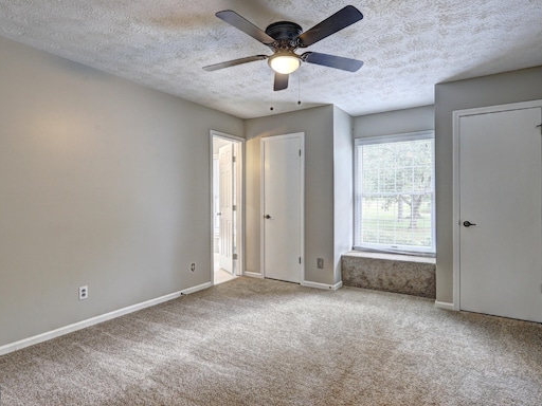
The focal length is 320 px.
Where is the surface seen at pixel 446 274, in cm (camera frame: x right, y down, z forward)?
(192, 78, 347)

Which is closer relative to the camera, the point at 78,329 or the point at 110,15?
the point at 110,15

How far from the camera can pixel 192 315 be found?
3337 mm

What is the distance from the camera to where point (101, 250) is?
10.5 ft

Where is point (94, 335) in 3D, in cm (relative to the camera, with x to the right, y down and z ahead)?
(-155, 117, 287)

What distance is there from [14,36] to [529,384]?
4.45 m

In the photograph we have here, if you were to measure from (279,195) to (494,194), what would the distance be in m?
2.63

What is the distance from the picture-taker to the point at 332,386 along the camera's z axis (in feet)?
6.72

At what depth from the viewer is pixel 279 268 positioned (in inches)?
186

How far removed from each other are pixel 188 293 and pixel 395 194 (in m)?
3.08

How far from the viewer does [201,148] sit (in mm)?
4316

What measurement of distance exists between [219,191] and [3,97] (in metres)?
3.30

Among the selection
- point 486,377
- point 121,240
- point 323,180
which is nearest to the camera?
point 486,377

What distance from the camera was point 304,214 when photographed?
4.51m

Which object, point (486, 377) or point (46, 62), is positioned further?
point (46, 62)

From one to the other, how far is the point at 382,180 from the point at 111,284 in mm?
3661

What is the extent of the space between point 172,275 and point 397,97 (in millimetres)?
3541

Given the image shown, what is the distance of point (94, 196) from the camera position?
3149 millimetres

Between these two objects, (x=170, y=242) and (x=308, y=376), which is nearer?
(x=308, y=376)

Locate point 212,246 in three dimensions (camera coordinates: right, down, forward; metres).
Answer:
(-0.80, 0.60, 4.42)

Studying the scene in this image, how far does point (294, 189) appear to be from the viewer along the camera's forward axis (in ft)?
15.1

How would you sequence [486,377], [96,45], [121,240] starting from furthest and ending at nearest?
[121,240] > [96,45] > [486,377]

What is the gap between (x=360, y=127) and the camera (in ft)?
15.7
